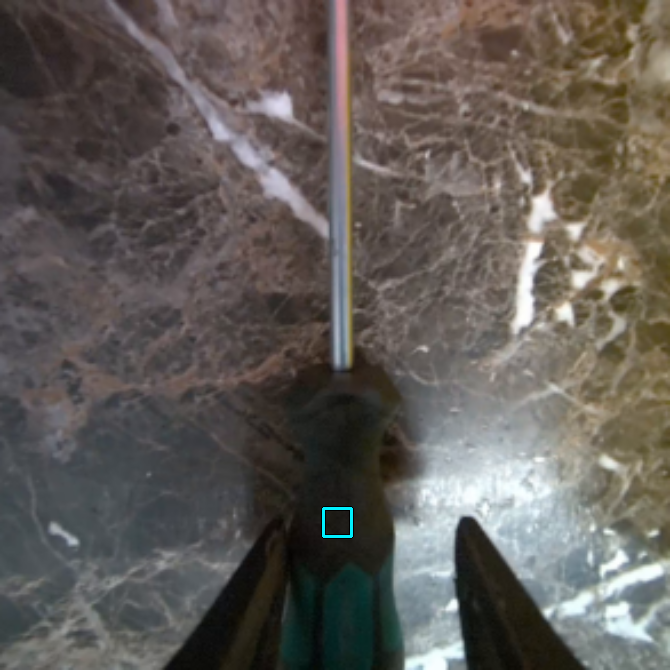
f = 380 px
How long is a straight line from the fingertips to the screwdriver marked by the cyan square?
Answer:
0.013m
